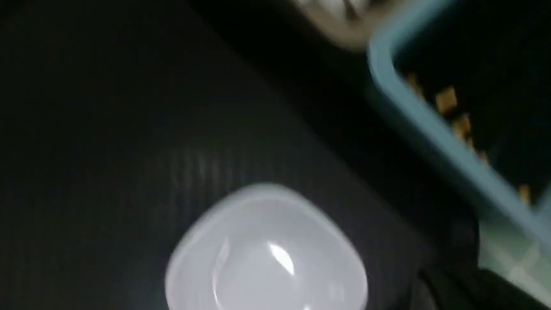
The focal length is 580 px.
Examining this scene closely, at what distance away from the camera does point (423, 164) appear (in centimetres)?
47.0

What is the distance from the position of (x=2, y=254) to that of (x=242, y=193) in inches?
6.65

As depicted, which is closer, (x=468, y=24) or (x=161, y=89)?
(x=161, y=89)

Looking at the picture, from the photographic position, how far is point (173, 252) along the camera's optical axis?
40.7 cm

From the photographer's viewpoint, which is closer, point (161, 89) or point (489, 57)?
point (161, 89)

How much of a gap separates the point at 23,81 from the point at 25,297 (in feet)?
0.49

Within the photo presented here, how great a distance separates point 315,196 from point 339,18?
0.13 m

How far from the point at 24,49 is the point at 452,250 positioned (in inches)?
13.96

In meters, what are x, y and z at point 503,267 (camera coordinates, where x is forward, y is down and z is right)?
(0.481, 0.091, 0.183)

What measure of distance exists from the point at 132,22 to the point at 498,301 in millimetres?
383

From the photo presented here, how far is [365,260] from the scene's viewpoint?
17.57 inches

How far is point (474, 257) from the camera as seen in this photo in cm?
45.8

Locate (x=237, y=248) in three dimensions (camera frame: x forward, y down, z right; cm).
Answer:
(41.2, 6.6, -2.7)

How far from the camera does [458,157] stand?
38.4cm

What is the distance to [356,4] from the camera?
0.43 metres

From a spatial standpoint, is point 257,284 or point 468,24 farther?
point 468,24

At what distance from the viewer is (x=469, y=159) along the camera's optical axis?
0.39 metres

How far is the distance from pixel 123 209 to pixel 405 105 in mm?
204

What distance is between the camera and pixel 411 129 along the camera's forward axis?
433mm

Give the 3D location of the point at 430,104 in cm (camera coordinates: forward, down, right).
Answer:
(47.5, -4.0, 12.4)

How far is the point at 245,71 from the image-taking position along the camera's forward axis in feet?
1.47
